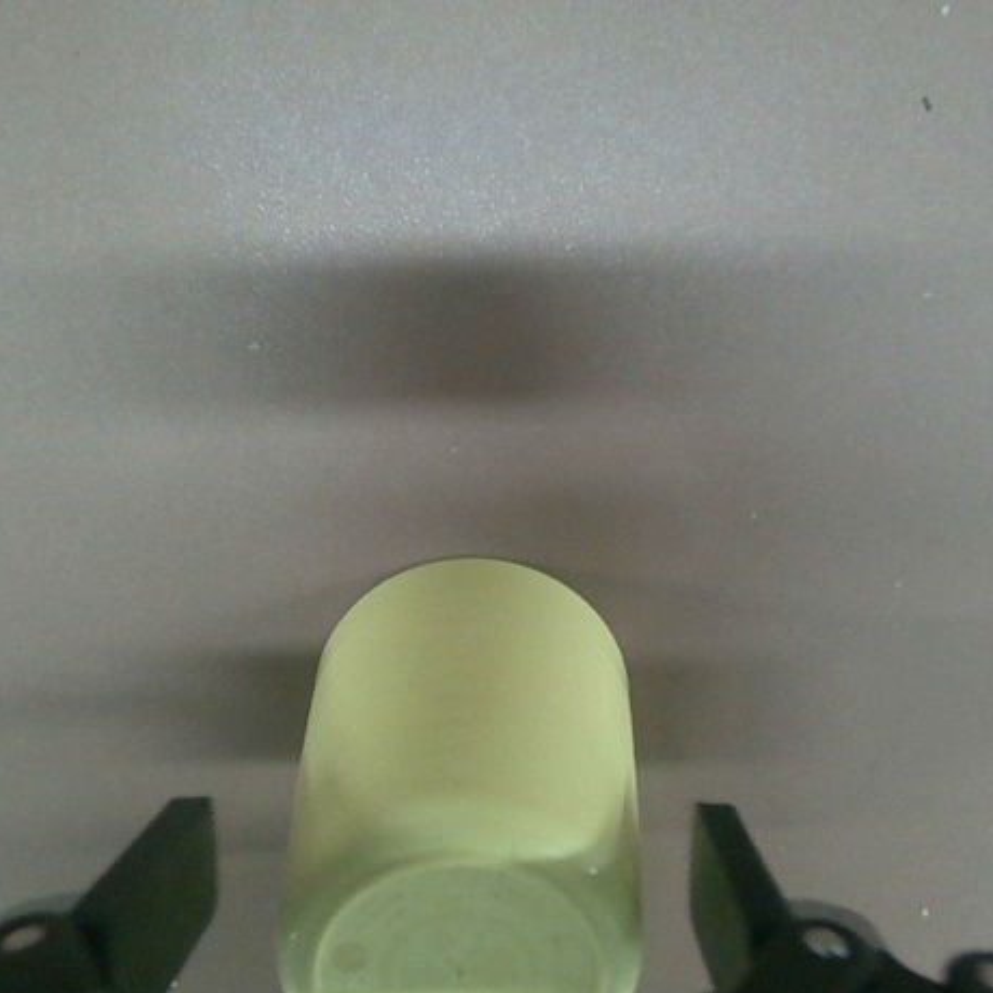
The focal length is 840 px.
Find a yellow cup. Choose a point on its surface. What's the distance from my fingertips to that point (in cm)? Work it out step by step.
Where the fingertips would meet: at (462, 825), depth ≈ 16.4 cm
Yellow cup: at (465, 847), depth ≈ 11.9 cm
Ahead = object depth − fingertip depth = 11.9 − 16.4 = -4.5 cm
Right of the fingertips ≈ 0.3 cm
Down from the fingertips ≈ -1.3 cm
Total distance = √(ahead² + right² + down²) = √((-4.5)² + 0.3² + (-1.3)²) = 4.7 cm
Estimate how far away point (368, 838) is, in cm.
12.2
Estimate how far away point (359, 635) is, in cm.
17.4
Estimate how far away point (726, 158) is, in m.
0.17
